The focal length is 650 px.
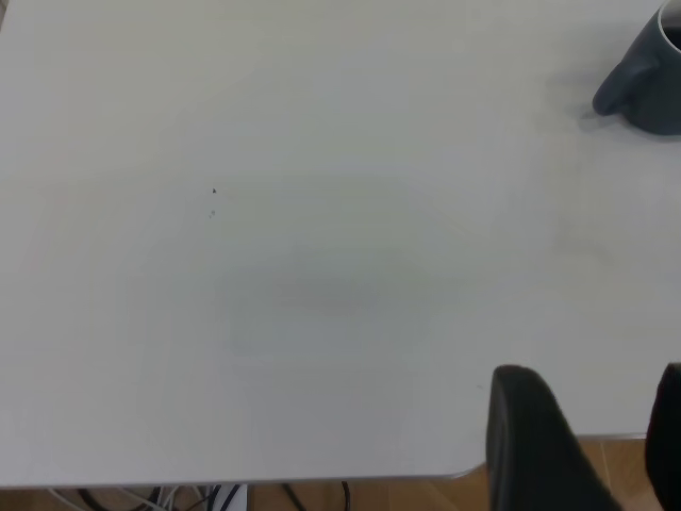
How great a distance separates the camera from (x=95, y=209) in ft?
1.753

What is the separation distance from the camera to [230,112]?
22.70 inches

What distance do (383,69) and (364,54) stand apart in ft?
0.081

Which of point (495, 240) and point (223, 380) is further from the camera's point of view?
point (495, 240)

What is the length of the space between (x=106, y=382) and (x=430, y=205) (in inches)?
11.12

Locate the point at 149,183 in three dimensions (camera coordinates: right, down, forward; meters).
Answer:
(-0.165, -0.067, 0.545)

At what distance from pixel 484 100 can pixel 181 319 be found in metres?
0.322

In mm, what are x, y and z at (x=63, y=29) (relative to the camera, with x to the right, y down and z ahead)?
(-267, -220, 619)

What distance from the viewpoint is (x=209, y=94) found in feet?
1.921

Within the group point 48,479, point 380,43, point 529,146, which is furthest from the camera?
point 380,43

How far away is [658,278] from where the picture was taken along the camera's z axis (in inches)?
19.92

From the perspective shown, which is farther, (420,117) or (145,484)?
(420,117)

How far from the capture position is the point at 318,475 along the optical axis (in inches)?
17.51

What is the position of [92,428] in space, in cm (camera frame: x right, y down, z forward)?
(-17.8, 11.5, 45.9)

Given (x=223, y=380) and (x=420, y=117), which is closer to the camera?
(x=223, y=380)

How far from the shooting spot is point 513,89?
1.923 ft

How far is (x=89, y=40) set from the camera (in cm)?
61.2

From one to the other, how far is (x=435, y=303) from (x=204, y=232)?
0.193 metres

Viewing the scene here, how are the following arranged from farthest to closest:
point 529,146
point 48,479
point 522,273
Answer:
point 529,146 > point 522,273 > point 48,479

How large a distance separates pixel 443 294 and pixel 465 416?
0.308 ft

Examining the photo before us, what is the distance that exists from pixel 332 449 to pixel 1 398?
0.238 meters

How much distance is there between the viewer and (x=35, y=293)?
0.503m

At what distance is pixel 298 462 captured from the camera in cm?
44.8
